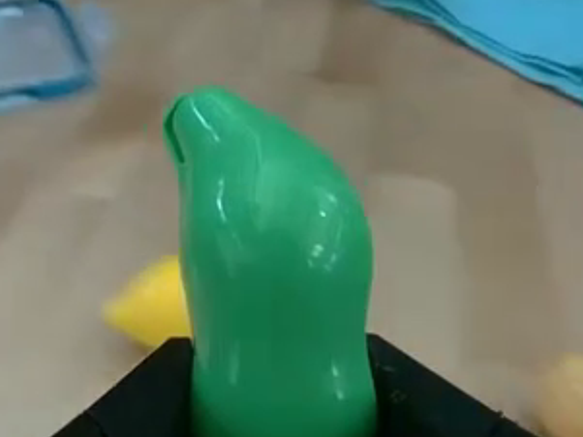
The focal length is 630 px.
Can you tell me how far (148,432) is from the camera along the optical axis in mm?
69

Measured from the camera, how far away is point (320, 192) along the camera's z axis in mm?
80

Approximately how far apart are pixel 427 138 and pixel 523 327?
0.510 ft

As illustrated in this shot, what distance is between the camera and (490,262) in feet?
1.081

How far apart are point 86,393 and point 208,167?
197 mm

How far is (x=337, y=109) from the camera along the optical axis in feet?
1.422

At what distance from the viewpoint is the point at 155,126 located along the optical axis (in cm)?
40.8

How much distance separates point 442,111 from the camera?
439 millimetres

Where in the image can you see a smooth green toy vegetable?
(272,352)

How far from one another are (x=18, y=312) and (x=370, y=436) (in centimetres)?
23.9

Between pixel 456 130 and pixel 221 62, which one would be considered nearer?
pixel 456 130

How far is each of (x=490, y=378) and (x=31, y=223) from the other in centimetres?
24.1

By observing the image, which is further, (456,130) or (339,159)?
(456,130)

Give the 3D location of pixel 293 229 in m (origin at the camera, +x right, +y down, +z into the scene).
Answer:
(0.000, 0.001, 0.077)

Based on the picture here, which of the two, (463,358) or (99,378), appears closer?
(99,378)

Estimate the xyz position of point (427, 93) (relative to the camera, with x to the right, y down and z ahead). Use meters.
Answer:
(0.092, -0.086, 0.457)

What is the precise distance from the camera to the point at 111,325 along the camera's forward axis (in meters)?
0.278

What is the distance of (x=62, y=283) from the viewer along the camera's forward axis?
29.6 centimetres
